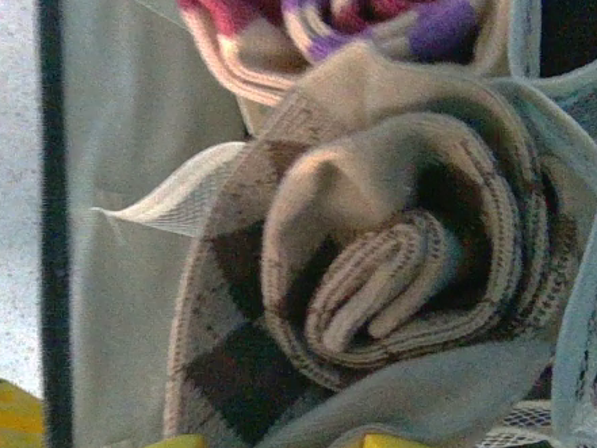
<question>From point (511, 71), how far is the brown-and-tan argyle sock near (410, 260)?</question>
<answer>0.045 m</answer>
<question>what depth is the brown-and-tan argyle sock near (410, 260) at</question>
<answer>0.109 m</answer>
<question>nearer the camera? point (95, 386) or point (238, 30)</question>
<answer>point (238, 30)</answer>
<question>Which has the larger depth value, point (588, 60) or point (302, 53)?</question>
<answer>point (588, 60)</answer>
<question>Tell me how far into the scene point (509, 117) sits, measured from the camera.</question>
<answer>0.106 m</answer>
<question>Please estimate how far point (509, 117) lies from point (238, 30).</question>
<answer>0.064 m</answer>
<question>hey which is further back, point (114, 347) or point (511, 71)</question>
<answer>point (114, 347)</answer>
